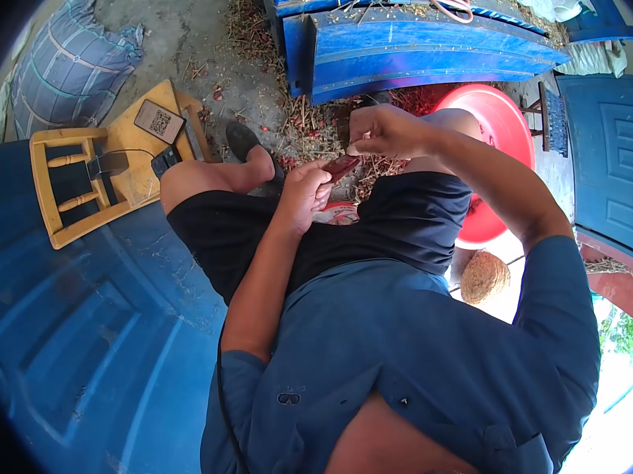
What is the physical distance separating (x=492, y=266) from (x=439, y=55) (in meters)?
0.933

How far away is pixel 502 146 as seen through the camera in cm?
84.9

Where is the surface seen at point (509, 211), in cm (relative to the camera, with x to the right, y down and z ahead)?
(25.9, -3.5, 25.0)

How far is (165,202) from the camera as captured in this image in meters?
0.352

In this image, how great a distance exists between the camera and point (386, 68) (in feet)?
1.376

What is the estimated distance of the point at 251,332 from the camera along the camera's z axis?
1.104 feet

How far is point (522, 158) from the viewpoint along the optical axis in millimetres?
779

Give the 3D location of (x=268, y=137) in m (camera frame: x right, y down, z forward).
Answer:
(-0.176, -0.354, 0.807)

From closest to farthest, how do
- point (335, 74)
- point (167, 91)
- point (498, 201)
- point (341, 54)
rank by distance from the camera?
point (498, 201) → point (341, 54) → point (335, 74) → point (167, 91)

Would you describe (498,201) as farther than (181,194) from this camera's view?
No

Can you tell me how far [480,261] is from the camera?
3.220ft

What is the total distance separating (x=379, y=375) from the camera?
0.203 metres

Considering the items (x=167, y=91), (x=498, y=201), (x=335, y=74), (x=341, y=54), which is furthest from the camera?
(x=167, y=91)

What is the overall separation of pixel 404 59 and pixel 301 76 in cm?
22.1

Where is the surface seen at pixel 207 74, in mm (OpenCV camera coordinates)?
(-428, -610, 700)

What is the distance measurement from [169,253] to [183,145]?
37.4 centimetres

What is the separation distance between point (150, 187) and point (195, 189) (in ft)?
1.004

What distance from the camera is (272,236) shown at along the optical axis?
0.364m

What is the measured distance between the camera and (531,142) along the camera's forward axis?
69.1 cm

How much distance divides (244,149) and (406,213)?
23.64 inches

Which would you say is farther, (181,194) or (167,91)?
(167,91)

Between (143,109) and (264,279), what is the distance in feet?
1.829

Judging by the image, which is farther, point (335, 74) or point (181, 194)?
point (335, 74)
